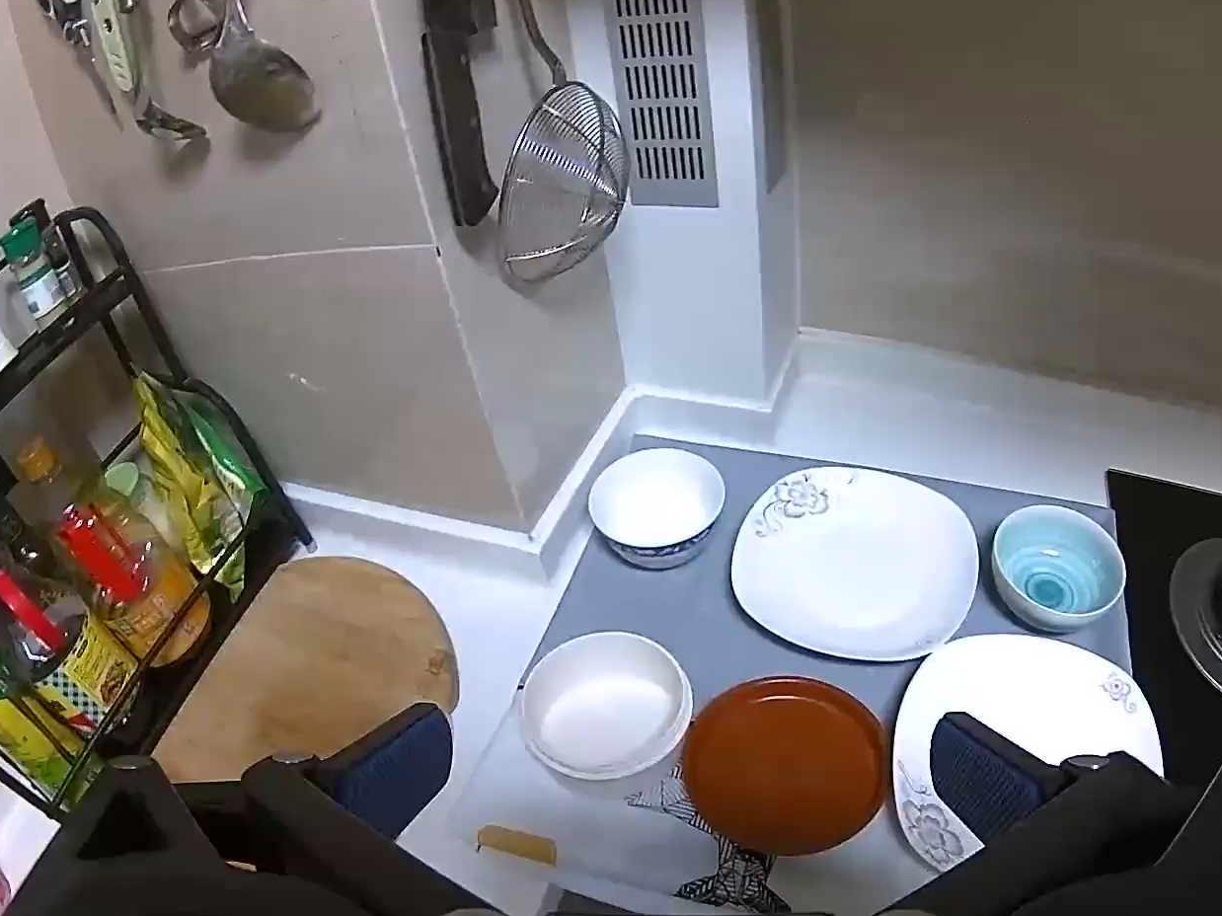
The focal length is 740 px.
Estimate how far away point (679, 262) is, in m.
0.640
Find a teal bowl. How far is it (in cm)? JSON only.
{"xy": [1057, 568], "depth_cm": 61.2}
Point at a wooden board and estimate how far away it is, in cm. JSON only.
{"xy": [305, 659], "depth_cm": 61.1}
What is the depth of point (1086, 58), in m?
0.489
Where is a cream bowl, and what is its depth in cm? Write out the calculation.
Location: (603, 704)
Edges: (521, 722), (691, 688)
Apparent size = sqrt((691 - 521)^2 + (722 - 688)^2) = 173 px
Real size: about 13.1 cm
Depth = focal length * real size / apparent size = 740 * 13.1 / 173 = 56.0 cm
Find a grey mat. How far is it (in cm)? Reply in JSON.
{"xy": [591, 600], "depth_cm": 64.2}
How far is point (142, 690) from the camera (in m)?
0.551
